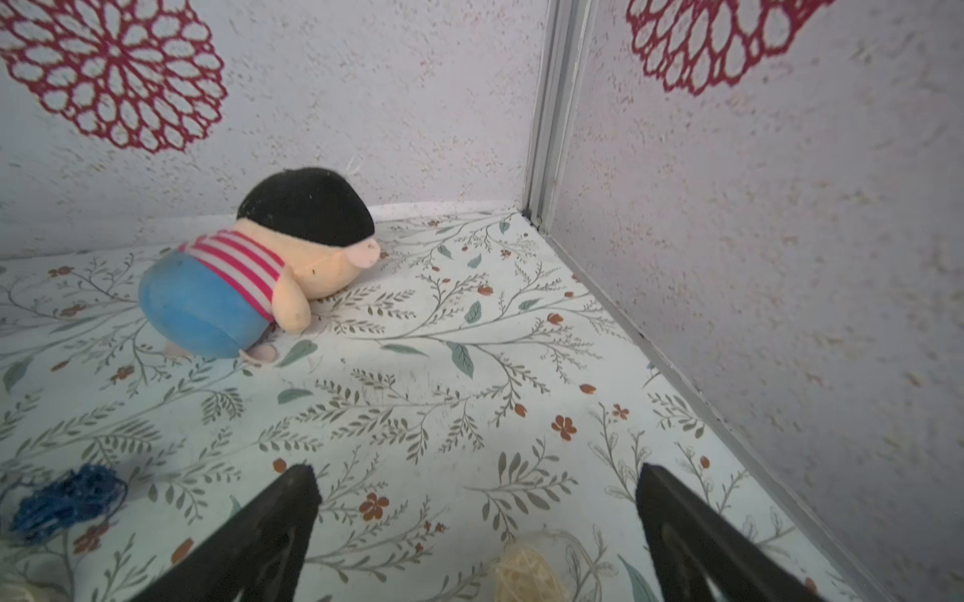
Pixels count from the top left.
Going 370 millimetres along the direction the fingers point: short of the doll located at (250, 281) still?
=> Nope
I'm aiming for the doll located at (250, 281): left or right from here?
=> Left
